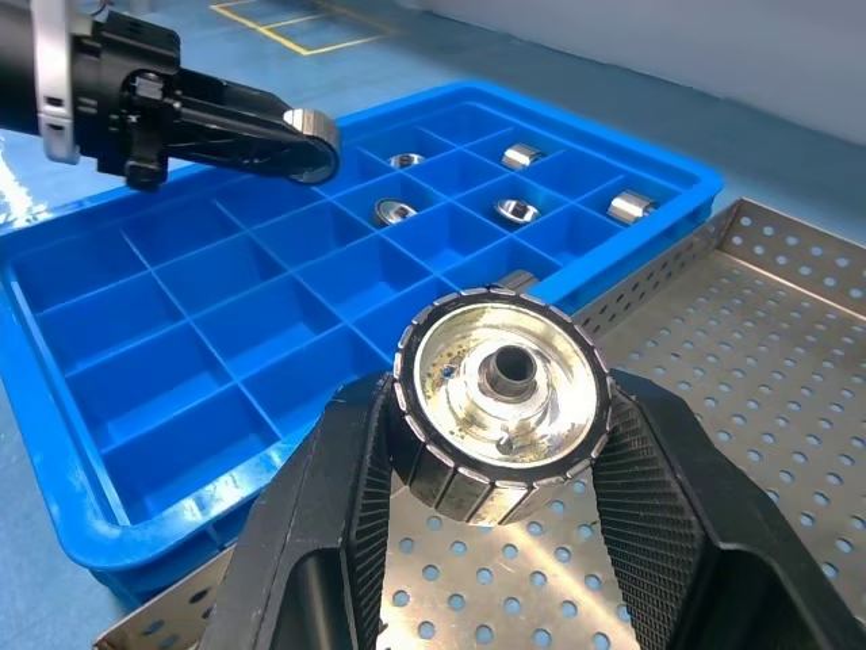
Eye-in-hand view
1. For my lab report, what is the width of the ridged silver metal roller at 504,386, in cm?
~3 centimeters
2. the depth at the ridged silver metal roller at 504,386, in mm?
~83 millimeters
